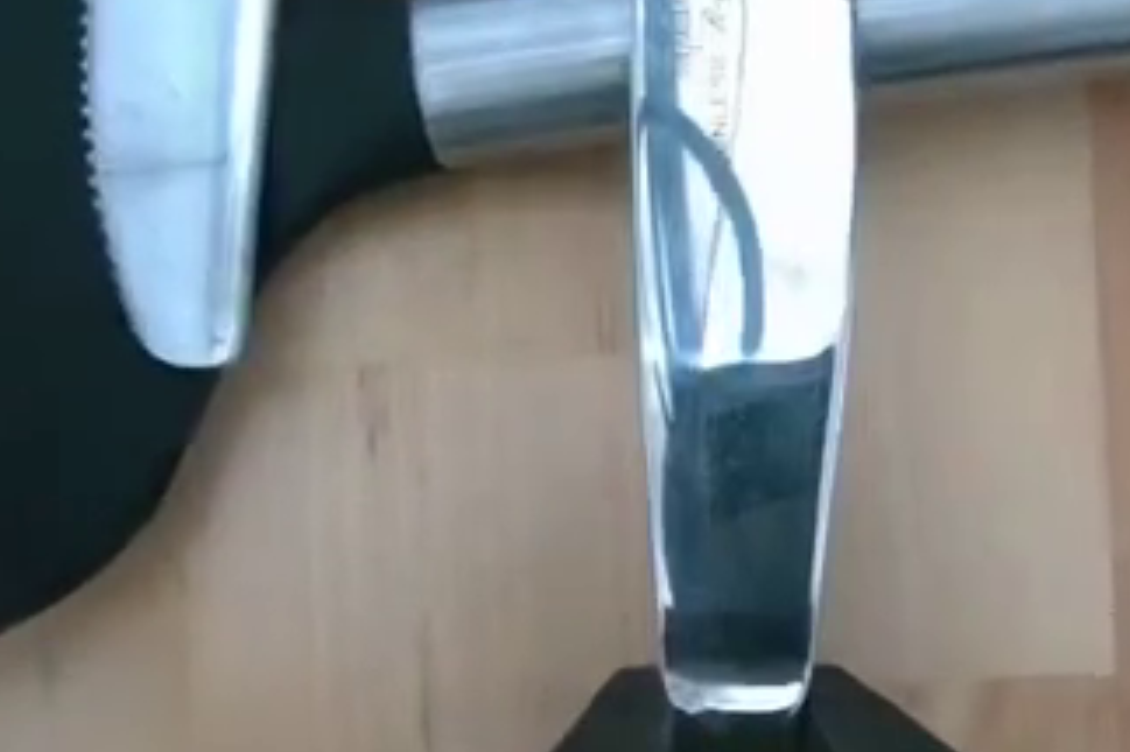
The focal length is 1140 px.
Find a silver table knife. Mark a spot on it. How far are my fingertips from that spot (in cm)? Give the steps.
Where the fingertips would meet: at (747, 713), depth ~ 10.9 cm
Silver table knife: at (743, 47), depth ~ 9.1 cm
Ahead = object depth - fingertip depth = 9.1 - 10.9 = -1.8 cm
Right of the fingertips ~ -0.2 cm
Down from the fingertips ~ -5.7 cm
Total distance = sqrt(ahead**2 + right**2 + down**2) = sqrt((-1.8)**2 + (-0.2)**2 + (-5.7)**2) = 6.0 cm
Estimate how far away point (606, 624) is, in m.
0.114
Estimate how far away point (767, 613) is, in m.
0.095
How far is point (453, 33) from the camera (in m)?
0.105
